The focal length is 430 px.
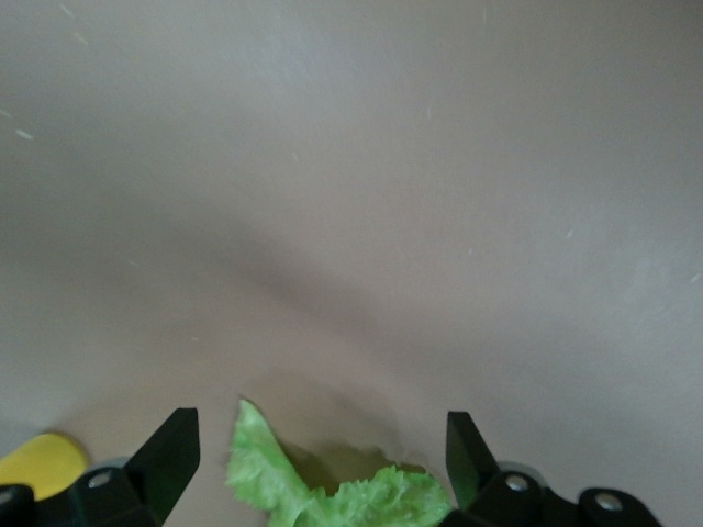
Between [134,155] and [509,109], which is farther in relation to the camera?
[134,155]

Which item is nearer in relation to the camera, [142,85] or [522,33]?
[522,33]

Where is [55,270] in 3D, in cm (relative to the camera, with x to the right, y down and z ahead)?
(-19.1, 0.3, 27.0)

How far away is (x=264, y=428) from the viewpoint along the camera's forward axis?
0.271 m

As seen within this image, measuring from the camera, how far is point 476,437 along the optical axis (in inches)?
5.02

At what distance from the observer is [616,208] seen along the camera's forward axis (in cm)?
23.0

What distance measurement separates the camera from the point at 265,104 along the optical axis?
0.785ft

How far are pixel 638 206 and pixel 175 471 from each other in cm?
25.1

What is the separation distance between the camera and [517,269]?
0.790ft

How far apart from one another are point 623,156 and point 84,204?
12.34 inches

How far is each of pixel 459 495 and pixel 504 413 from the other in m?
0.143

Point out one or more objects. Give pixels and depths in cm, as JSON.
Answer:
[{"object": "lettuce", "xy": [328, 501], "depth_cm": 26.4}]

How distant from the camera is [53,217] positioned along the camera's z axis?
0.264m

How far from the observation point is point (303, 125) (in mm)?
239

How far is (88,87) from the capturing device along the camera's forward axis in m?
0.248

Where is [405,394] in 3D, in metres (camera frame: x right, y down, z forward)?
(0.032, 0.079, 0.260)

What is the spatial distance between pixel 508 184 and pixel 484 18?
8.8cm

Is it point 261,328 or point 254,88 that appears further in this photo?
point 261,328
